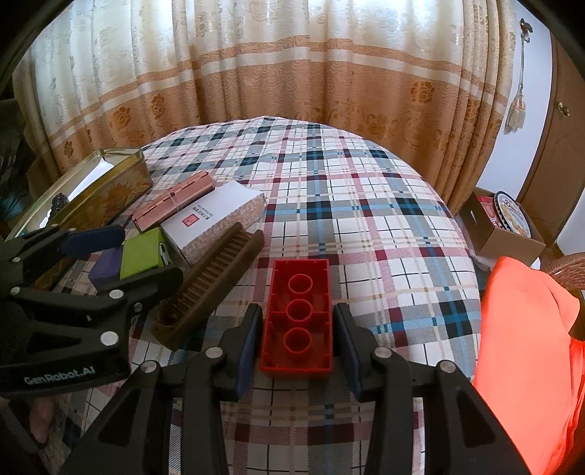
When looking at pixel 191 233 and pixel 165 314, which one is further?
pixel 191 233

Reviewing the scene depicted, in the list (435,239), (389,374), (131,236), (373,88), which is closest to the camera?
(389,374)

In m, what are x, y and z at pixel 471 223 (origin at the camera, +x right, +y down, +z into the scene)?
(0.668, -0.110, 0.655)

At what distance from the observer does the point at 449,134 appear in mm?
465

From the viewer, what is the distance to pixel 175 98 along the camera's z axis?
47.8 cm

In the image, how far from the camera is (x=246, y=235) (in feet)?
0.52

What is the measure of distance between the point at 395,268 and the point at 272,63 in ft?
1.79

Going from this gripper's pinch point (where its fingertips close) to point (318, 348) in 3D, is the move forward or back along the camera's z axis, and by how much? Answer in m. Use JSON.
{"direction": "back", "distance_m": 0.035}

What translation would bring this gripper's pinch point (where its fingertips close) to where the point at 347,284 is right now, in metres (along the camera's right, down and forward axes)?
(0.031, -0.017, 0.006)

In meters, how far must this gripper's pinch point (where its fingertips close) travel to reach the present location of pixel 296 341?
0.03

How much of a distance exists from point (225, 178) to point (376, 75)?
535mm

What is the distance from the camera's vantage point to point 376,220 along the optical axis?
171 millimetres

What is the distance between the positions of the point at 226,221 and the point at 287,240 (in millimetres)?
47

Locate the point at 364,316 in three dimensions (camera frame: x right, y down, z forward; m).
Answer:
(0.039, 0.036, 0.118)

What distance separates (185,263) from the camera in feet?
0.50

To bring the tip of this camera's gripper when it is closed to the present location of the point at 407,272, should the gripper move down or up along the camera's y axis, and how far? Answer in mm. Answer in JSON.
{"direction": "up", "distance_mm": 23}

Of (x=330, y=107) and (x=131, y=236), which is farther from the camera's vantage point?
(x=330, y=107)

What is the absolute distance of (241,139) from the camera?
0.31 metres

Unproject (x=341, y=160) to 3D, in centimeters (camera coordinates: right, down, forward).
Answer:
(5.3, -10.5, 24.1)

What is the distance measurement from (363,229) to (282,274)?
78 millimetres

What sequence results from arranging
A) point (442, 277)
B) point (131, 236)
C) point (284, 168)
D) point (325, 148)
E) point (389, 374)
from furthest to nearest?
point (325, 148), point (284, 168), point (131, 236), point (442, 277), point (389, 374)

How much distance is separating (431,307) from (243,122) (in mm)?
406

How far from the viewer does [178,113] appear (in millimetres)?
506

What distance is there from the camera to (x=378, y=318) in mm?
115

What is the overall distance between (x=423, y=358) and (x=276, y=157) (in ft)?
0.84

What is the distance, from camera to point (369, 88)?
1.547ft

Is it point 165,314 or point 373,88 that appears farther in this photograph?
point 373,88
